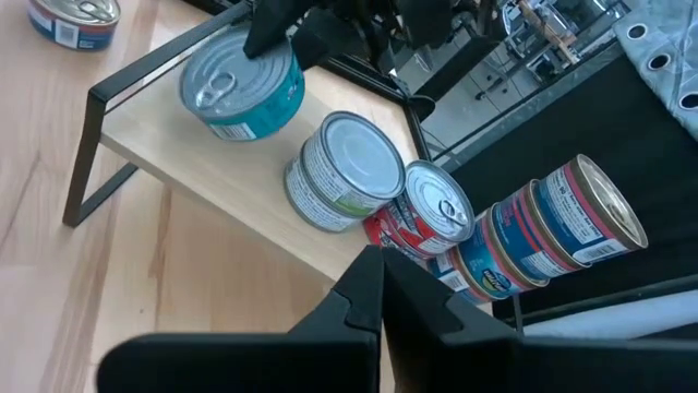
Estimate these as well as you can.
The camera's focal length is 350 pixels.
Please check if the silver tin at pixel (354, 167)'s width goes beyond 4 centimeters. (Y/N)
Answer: Y.
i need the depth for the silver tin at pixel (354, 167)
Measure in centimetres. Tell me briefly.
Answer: Approximately 26.6 centimeters.
